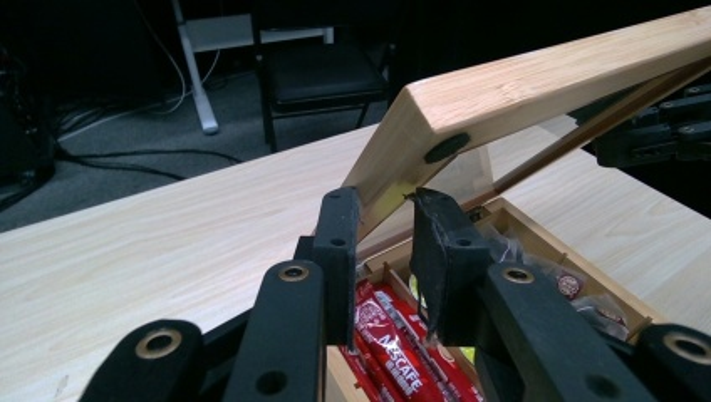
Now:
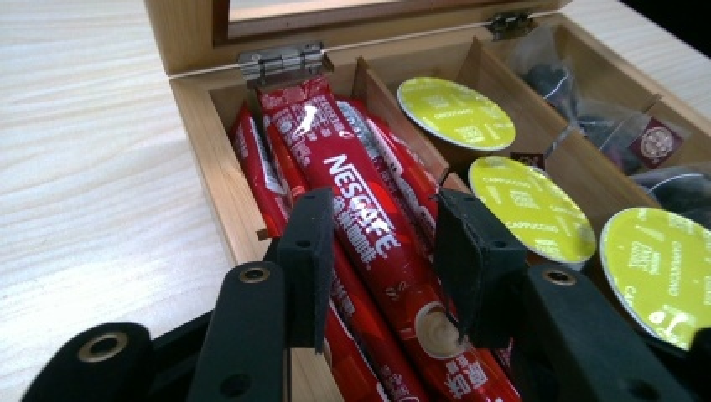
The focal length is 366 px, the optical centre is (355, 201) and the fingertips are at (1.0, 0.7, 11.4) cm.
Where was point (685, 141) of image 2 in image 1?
[584, 282]
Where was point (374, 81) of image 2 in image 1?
[395, 277]
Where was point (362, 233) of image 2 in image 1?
[404, 379]
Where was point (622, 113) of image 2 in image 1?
[548, 264]
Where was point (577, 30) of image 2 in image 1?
[512, 209]
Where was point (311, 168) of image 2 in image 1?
[372, 344]
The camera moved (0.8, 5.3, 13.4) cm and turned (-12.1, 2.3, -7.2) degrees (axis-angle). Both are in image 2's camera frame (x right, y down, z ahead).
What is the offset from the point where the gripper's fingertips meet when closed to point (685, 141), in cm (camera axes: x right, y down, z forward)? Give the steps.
Match in image 1: (584, 282)
Lens distortion: small
With the camera's turn undone = (584, 282) rotated by (12.1, -2.3, 7.2) degrees = (551, 228)
Disparity in x = 551 − 685 = -134 px
Pixels from centre = 551 − 355 = 196 px
Depth = (focal length × move right − pixels from centre × move ahead) ÷ disparity = (366 × 0.8 − 196 × 13.4) ÷ (-134) = (292.8 − 2626.4) ÷ (-134) = -2333.6 ÷ (-134) = 17.4 cm
Right of the camera ≈ 15.9 cm
Down from the camera ≈ -2.9 cm
From the fingertips = (right, down, depth) − fingertips = (15.9, -2.9, 17.4) − (1.0, 0.7, 11.4) = (14.9, -3.6, 6.0) cm
Would closing now pinch that exact spot? no
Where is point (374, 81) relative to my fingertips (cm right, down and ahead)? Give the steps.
Match in image 1: (395, 277)
Lens distortion: small
With the camera's turn undone = (395, 277) rotated by (12.1, -2.3, 7.2) degrees = (375, 202)
Disparity in y = 202 − 81 = 121 px
Pixels from centre = 202 − 201 = 1 px
Depth = (focal length × move down − pixels from centre × move ahead) ÷ disparity = (366 × 5.3 − 1 × 13.4) ÷ 121 = (1939.8 − 13.4) ÷ 121 = 1926.4 ÷ 121 = 15.9 cm
Right of the camera = (x − centre x) × depth ÷ focal length = (374 − 355) × 15.9 ÷ 366 = 0.8 cm
Down from the camera = (y − centre y) × depth ÷ focal length = (81 − 201) × 15.9 ÷ 366 = -5.2 cm
From the fingertips = (right, down, depth) − fingertips = (0.8, -5.2, 15.9) − (1.0, 0.7, 11.4) = (-0.2, -5.9, 4.5) cm
Would closing now pinch that exact spot? no
